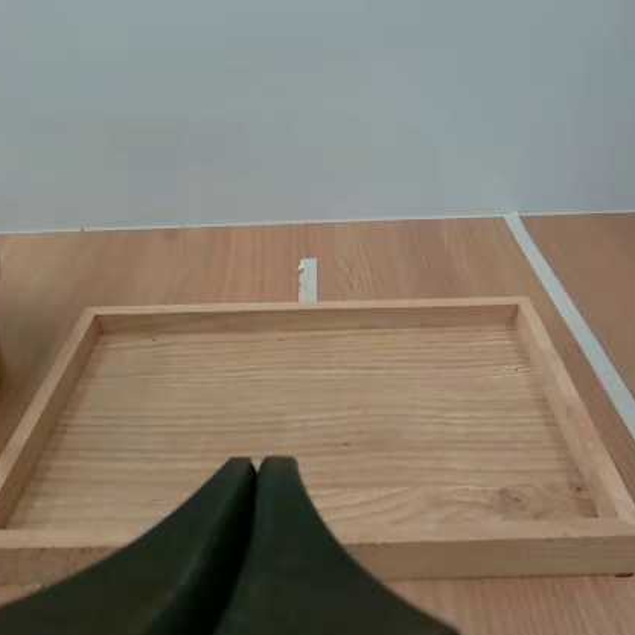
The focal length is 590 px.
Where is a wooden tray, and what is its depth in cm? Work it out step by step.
Position in the image: (433, 419)
Edges: (6, 448), (598, 435)
Size in the image = sqrt((598 - 6)^2 + (448 - 435)^2) = 592 px
Physical size ≈ 26.0 cm
Distance = focal length * physical size / size in the image = 590 * 26.0 / 592 = 25.9 cm
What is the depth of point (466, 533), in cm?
21.8
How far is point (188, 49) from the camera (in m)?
0.395
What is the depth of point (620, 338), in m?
0.343
